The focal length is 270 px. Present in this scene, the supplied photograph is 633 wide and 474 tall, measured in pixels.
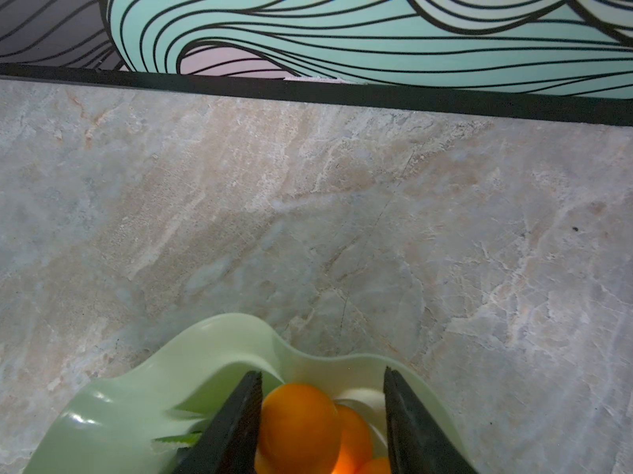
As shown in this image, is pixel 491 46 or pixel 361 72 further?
pixel 361 72

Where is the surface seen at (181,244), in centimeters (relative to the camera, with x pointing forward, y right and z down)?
(19.3, -9.6, 0.5)

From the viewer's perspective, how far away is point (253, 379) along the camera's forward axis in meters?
0.088

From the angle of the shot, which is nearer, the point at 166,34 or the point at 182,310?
the point at 182,310

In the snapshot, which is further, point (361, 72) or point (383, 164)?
point (361, 72)

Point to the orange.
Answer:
[300,423]

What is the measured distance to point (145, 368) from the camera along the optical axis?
11.4 cm

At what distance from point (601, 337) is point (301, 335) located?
0.548ft

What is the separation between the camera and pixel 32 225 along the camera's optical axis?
0.216m

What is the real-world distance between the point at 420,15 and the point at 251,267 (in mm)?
181

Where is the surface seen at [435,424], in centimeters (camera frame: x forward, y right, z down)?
(6.9, 3.1, 4.6)

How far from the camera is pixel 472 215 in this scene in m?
0.165

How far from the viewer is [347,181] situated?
0.181m

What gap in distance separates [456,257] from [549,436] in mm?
98

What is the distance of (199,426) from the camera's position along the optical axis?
5.22 inches

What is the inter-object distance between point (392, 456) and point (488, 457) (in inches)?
4.04

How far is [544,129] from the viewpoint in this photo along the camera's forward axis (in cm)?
16.6

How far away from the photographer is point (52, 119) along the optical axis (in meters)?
0.230
